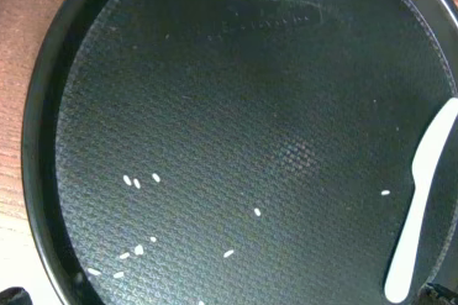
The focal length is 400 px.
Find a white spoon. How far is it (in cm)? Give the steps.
Position in the image: (436, 135)
Edges: (389, 300), (444, 106)
Size in the image = √((444 - 389)² + (300 - 106)²) = 202 px
Physical size ≈ 16.6 cm
Depth = focal length · physical size / size in the image = 400 · 16.6 / 202 = 32.9 cm
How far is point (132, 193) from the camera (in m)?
0.252
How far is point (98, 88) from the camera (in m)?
0.245
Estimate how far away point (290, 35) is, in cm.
29.0
